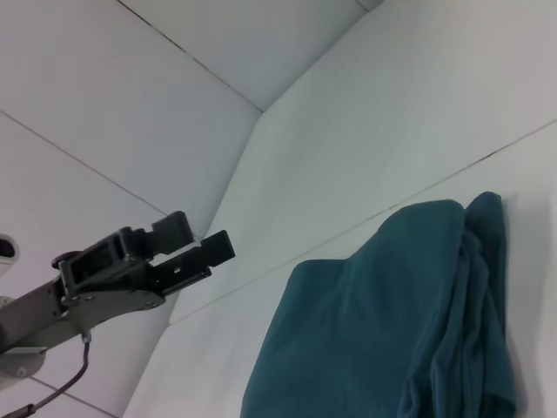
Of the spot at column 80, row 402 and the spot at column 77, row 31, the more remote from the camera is the spot at column 77, row 31.
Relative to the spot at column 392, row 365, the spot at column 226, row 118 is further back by 87.4 cm.
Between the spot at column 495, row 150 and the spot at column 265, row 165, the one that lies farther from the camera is the spot at column 265, row 165.
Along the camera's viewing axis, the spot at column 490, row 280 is 36.2 cm out.
